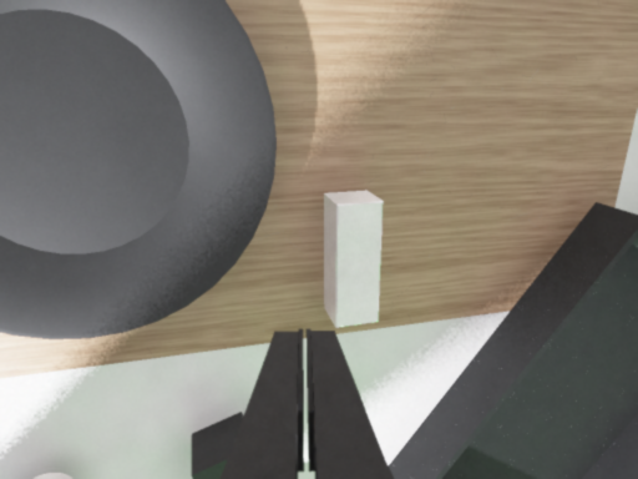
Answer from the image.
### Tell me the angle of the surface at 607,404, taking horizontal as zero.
0 deg

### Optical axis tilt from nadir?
24 deg

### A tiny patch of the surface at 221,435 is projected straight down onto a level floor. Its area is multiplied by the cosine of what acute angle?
90 deg

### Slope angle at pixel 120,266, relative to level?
21 deg

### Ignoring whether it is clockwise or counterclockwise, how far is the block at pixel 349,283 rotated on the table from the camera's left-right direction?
90 deg

